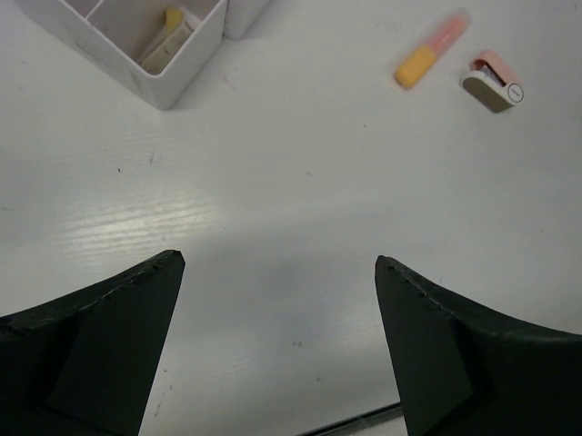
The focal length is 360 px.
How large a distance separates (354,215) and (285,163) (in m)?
0.084

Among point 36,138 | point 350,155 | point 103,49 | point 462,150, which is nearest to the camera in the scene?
point 103,49

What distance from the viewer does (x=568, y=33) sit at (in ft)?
1.410

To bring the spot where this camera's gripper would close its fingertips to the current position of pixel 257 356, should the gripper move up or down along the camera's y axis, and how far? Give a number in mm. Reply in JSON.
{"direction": "down", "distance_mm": 106}

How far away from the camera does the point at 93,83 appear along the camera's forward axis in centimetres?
29.9

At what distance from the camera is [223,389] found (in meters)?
0.315

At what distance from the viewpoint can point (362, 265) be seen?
0.352 m

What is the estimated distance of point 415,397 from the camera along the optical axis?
0.102 m

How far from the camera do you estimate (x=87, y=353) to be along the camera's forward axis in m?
0.083

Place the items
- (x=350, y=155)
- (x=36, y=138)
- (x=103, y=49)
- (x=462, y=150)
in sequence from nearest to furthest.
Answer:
1. (x=103, y=49)
2. (x=36, y=138)
3. (x=350, y=155)
4. (x=462, y=150)

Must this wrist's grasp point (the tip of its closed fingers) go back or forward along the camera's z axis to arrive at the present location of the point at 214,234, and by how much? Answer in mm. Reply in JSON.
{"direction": "forward", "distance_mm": 169}

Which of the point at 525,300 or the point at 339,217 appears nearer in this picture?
the point at 339,217

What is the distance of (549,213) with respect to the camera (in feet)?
1.352

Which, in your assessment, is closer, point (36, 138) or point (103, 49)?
point (103, 49)

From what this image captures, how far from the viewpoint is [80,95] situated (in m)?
0.296

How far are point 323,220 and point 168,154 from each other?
0.501ft

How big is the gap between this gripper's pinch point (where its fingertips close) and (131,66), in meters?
0.185

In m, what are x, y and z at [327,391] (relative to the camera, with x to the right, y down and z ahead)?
(0.035, 0.162, 0.338)

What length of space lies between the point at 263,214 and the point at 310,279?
0.248 ft

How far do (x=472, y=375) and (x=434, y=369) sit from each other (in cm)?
2.0

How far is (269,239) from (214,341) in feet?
0.337

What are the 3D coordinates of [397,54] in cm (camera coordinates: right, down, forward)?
(11.2, -17.5, 37.2)

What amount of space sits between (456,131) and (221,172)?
0.838ft

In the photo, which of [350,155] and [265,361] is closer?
[265,361]

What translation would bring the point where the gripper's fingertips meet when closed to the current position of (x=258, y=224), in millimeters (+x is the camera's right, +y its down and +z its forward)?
(-24, -13, 179)

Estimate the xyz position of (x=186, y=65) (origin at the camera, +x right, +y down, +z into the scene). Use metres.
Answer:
(-0.082, -0.123, 0.279)

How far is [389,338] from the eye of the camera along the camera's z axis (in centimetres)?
12.8
